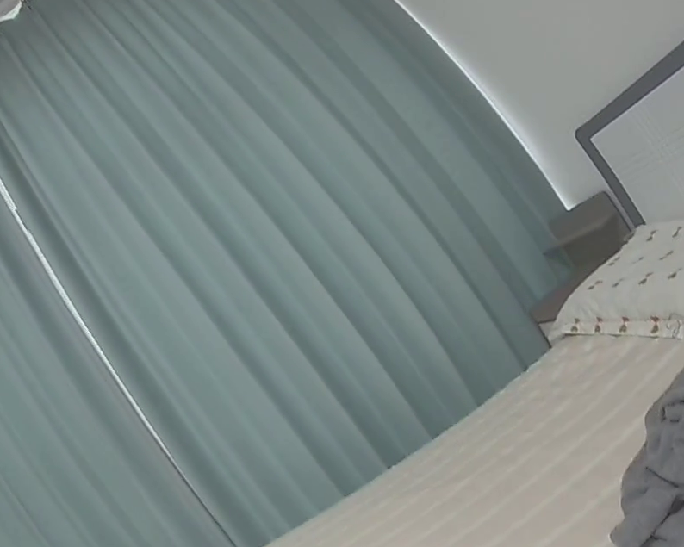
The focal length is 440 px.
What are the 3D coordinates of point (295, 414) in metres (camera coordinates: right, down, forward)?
(-0.151, 0.472, 1.443)

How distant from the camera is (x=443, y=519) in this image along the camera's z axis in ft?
2.364

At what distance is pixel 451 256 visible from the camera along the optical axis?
157.4cm

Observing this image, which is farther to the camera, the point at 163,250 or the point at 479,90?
the point at 479,90

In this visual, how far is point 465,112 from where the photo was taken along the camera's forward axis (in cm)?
167.4

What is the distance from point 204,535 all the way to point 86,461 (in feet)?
1.724

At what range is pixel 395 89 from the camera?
166.6 centimetres

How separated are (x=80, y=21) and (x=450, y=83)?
5.060 feet

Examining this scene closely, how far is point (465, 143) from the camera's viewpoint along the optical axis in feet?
5.434

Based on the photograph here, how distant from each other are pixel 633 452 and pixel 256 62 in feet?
5.473

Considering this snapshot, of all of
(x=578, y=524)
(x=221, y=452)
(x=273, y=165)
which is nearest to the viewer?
(x=578, y=524)

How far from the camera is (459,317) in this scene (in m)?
1.540

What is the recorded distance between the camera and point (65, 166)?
152.8cm

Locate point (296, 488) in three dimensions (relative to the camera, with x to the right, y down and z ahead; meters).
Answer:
(-0.139, 0.731, 1.402)

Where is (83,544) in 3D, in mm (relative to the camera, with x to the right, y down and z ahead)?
(-970, 1012, 1294)

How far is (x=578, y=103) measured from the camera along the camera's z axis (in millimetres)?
1294

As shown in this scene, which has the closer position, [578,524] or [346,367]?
[578,524]

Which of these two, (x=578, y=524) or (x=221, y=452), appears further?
(x=221, y=452)

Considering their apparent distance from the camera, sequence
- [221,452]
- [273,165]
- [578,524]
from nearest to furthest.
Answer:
[578,524]
[221,452]
[273,165]

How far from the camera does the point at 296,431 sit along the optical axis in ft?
4.708

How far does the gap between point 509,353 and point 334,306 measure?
2.085ft

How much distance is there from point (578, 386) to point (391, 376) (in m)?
0.698

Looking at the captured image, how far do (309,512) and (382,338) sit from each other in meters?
0.655
